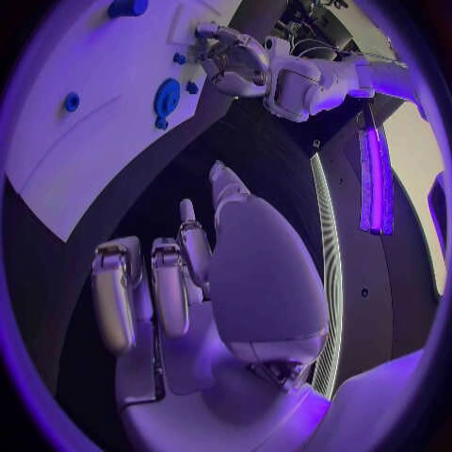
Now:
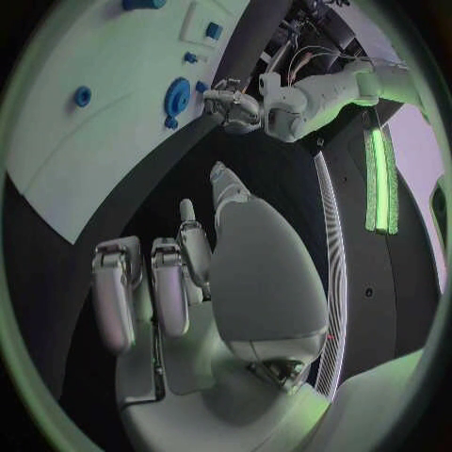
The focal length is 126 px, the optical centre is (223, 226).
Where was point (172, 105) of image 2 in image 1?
[162, 106]
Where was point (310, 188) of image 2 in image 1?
[305, 189]
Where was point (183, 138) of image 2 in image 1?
[175, 139]
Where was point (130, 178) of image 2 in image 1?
[121, 178]
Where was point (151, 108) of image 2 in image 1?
[140, 109]
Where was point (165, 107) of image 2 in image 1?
[155, 108]
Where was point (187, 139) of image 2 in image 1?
[180, 140]
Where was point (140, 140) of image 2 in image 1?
[131, 141]
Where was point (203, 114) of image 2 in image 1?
[196, 115]
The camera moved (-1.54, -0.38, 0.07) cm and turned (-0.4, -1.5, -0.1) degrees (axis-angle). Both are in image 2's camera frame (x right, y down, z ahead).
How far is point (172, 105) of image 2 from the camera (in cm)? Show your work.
Same point in image 1: (162, 106)
Lens distortion: too large to triangulate
Estimated depth ~ 17.0 cm
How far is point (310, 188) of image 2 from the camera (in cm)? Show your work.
Same point in image 1: (305, 189)
Lens distortion: too large to triangulate
Estimated depth ~ 152.1 cm
